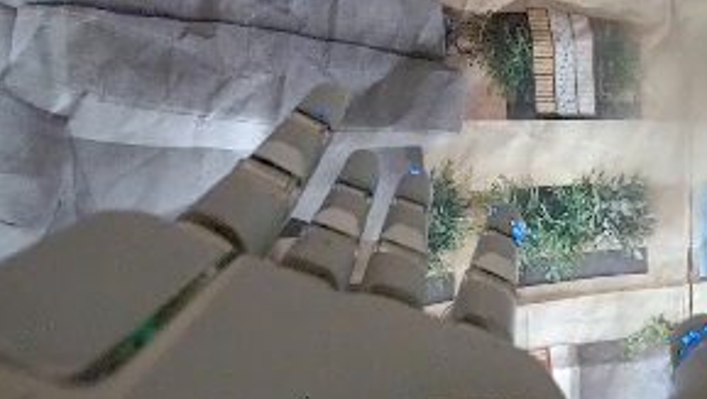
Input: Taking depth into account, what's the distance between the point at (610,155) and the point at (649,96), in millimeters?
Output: Around 96 millimeters, point to point.
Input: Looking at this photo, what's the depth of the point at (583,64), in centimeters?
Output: Estimated at 63.6 centimeters.
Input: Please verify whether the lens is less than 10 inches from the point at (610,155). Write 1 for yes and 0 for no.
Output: 0
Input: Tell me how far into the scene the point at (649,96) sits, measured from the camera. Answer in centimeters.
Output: The camera is 66.5 centimeters from the point at (649,96).
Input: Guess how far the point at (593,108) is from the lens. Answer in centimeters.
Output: Close to 64.3 centimeters.
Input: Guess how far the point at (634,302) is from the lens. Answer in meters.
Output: 0.670 meters or so.
